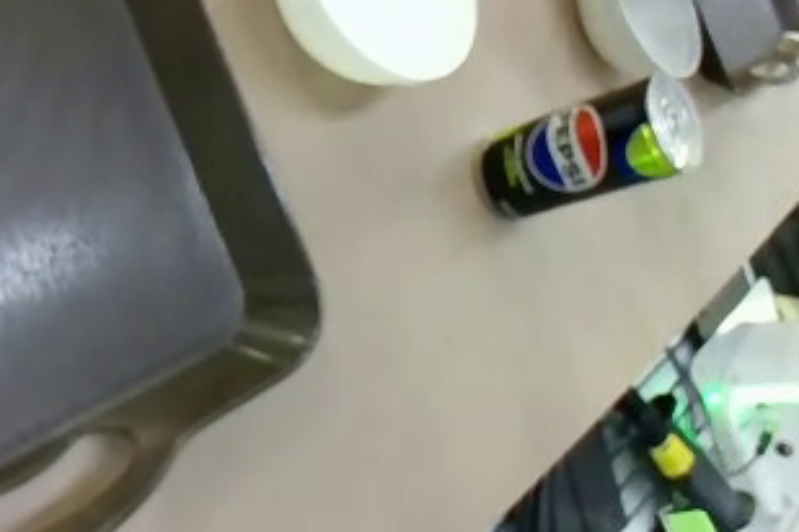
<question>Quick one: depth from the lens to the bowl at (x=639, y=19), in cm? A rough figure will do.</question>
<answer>~61 cm</answer>
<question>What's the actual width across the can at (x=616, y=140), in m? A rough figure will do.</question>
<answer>~0.05 m</answer>
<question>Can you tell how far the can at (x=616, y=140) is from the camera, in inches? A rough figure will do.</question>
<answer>~17 in</answer>
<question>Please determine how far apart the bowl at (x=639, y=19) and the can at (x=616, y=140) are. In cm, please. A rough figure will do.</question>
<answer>~21 cm</answer>
